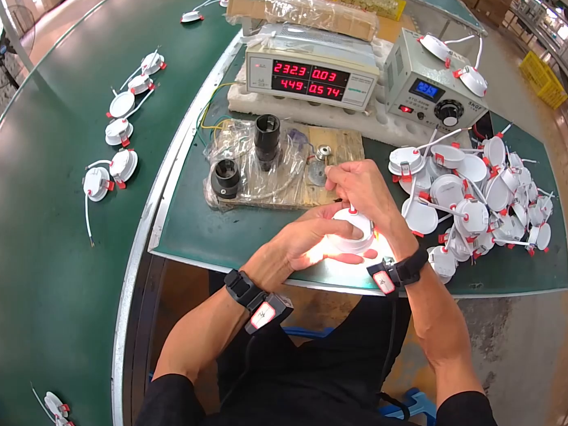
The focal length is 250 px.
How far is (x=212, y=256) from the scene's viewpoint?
0.39 m

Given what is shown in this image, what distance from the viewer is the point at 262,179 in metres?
0.40

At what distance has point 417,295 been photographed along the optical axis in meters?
0.30

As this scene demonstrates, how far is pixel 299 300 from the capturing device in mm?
1130

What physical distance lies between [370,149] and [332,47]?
216mm

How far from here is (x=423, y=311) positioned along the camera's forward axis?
0.954 ft

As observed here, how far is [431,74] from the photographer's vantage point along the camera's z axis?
33.7 centimetres

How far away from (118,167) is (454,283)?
0.71m

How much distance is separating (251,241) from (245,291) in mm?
100

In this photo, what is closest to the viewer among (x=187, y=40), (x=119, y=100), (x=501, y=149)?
(x=501, y=149)

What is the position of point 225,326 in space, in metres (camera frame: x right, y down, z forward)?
(-0.083, 0.157, 0.316)

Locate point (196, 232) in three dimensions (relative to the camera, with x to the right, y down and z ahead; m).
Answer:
(-0.145, 0.033, 0.397)

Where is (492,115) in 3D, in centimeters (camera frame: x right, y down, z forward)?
(65.8, -30.5, 53.9)

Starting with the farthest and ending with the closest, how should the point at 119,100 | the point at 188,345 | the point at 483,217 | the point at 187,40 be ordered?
the point at 187,40
the point at 119,100
the point at 483,217
the point at 188,345

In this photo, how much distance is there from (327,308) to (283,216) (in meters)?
0.83

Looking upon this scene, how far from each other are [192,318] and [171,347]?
0.188 ft

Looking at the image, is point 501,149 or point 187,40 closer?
point 501,149

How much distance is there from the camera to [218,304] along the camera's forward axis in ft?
1.05

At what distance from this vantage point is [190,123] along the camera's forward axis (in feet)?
1.53

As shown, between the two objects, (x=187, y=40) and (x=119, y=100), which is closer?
(x=119, y=100)

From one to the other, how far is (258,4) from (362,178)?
0.39 meters

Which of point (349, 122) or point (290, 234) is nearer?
point (290, 234)

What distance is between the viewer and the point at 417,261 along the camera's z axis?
0.29m
